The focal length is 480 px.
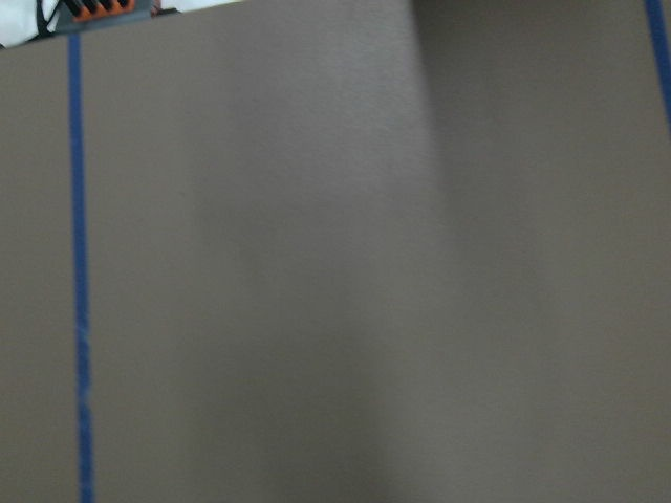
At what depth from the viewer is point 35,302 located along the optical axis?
328 millimetres

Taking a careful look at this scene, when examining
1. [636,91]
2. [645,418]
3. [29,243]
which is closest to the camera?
[645,418]

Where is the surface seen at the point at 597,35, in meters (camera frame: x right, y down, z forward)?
(0.171, -0.141, 0.318)

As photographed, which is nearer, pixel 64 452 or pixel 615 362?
pixel 615 362

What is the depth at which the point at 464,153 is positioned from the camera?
31.5 centimetres

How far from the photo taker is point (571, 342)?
0.296 metres

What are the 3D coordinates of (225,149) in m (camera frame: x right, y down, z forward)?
(-0.075, -0.068, 0.330)

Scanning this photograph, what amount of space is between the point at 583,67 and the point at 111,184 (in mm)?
325

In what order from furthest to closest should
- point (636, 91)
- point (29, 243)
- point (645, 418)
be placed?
point (29, 243), point (636, 91), point (645, 418)

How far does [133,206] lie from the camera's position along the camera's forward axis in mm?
330

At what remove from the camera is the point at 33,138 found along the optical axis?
1.125 feet

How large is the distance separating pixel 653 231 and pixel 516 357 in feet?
0.381

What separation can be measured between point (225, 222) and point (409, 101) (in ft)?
0.481

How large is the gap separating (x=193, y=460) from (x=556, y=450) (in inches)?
8.77

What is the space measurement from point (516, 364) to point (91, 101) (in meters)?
0.336

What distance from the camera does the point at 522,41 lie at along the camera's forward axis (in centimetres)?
32.1

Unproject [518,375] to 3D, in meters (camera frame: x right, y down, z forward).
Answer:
(0.111, 0.077, 0.296)

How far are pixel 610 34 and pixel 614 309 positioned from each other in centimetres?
18.0

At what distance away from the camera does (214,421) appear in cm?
30.8

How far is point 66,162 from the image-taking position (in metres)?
0.338

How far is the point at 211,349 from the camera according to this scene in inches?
12.34

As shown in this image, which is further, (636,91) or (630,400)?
(636,91)
